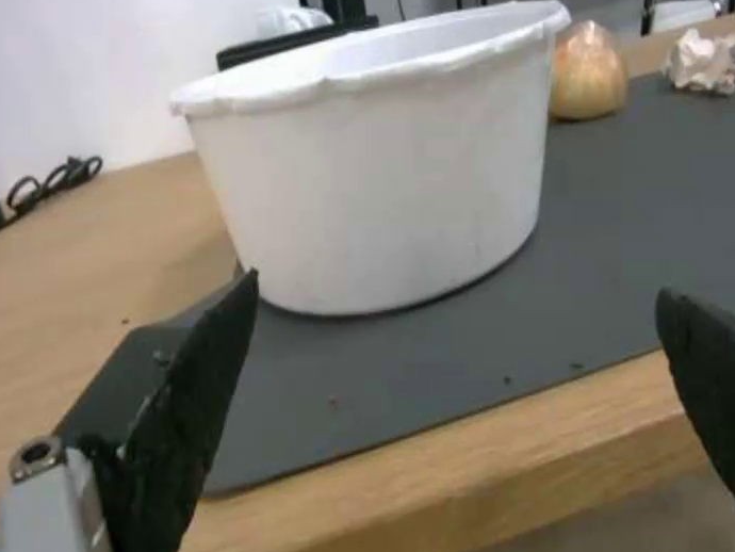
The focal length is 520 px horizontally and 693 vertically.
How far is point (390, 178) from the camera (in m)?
0.22
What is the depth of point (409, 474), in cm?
18.2
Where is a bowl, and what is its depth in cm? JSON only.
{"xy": [384, 163], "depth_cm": 22.0}
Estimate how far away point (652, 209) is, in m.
0.30
